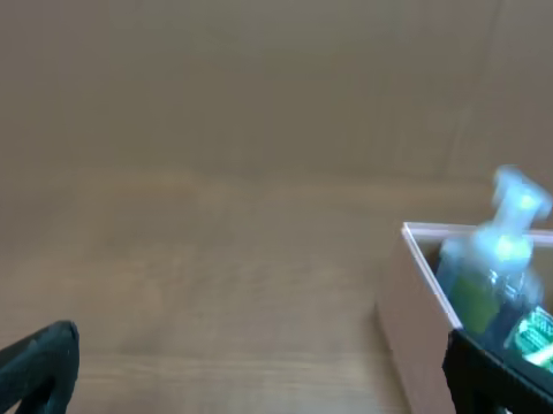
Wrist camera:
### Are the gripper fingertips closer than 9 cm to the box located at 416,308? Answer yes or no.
no

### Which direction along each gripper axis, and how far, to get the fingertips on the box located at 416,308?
11.9 cm right, 12.7 cm down, 15.7 cm forward

